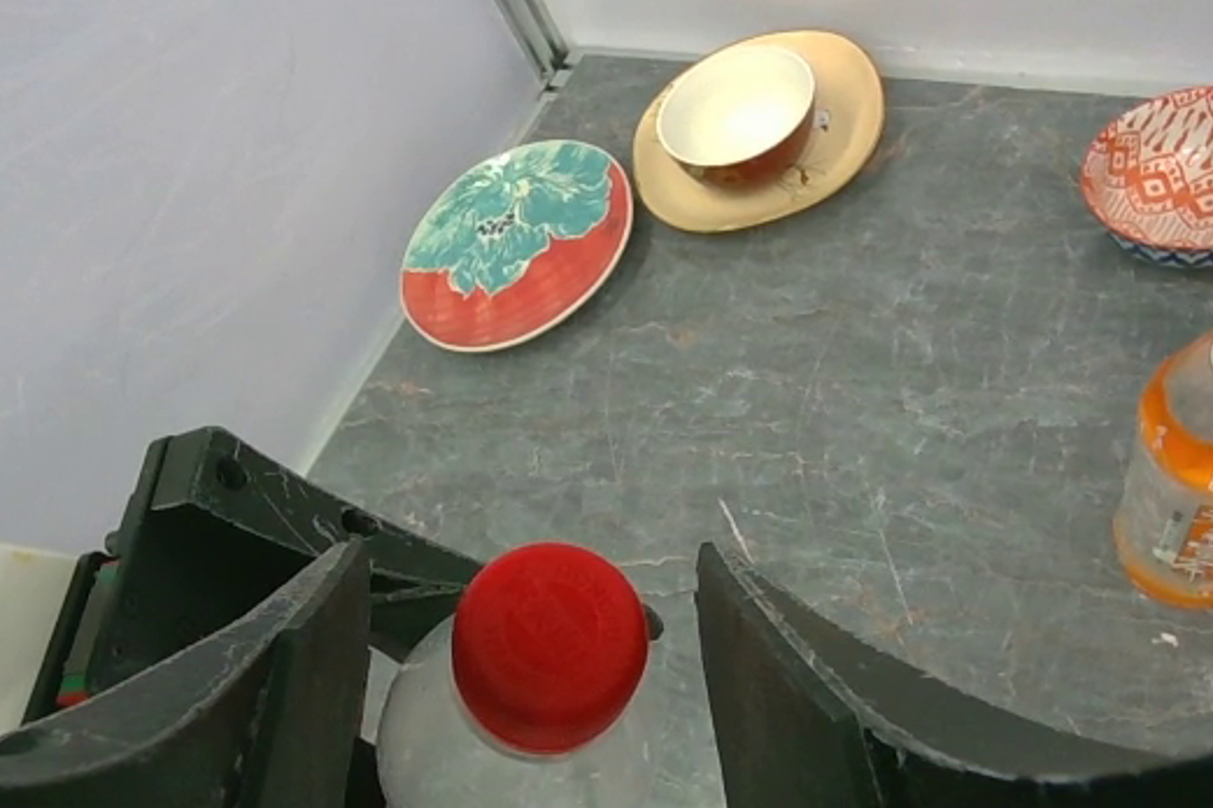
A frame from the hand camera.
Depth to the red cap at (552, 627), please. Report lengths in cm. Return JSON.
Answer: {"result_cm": 14}
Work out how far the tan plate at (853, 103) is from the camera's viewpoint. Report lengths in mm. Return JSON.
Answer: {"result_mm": 680}
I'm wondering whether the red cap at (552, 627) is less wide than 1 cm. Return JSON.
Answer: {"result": false}
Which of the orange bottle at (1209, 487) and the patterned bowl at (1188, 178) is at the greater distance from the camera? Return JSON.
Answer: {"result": "patterned bowl"}
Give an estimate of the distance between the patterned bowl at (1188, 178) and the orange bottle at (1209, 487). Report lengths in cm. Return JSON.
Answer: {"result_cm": 30}
